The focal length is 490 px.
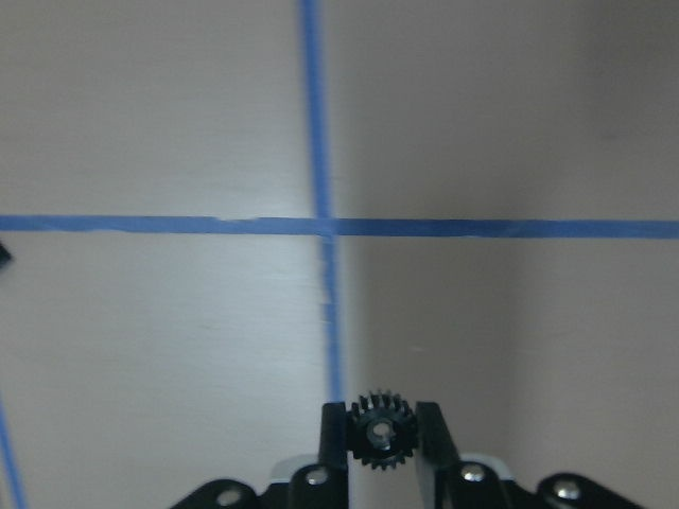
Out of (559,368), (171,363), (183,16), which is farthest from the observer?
(171,363)

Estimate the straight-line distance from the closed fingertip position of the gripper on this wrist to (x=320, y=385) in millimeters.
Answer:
156

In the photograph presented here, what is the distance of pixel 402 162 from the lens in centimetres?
26.8

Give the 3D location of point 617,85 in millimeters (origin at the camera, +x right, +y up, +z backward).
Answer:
(138, 86, -245)

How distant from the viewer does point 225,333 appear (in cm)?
30.9

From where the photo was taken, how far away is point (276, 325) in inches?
11.95

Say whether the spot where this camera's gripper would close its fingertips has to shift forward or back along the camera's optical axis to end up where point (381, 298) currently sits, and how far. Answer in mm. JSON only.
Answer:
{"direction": "forward", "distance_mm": 131}

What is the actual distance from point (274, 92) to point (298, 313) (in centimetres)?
12.8

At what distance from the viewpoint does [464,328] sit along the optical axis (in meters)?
0.29

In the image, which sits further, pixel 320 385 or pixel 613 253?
pixel 320 385

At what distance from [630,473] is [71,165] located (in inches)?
15.28

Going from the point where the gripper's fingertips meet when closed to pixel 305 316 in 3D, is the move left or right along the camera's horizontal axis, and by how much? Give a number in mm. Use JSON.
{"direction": "left", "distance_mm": 35}

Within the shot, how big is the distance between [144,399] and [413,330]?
7.32 inches

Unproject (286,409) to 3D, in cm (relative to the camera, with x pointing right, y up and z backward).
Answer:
(-3.6, -10.0, -32.0)

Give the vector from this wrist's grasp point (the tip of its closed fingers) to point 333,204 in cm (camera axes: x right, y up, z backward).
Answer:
(-1.7, 8.7, -11.8)

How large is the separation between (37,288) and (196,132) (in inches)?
5.93

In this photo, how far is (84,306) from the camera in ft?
1.03

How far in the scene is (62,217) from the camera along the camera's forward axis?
0.30 m

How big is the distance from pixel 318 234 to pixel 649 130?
0.18 meters

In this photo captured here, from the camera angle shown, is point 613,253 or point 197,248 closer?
point 613,253

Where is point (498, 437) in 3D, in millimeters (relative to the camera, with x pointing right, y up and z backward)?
(97, -113, -308)

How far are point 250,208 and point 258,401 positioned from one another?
0.13 meters

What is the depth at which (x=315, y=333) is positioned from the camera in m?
0.30

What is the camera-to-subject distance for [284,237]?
0.943ft

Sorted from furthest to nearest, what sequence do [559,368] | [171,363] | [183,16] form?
[171,363], [559,368], [183,16]

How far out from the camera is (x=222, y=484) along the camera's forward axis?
0.11 metres
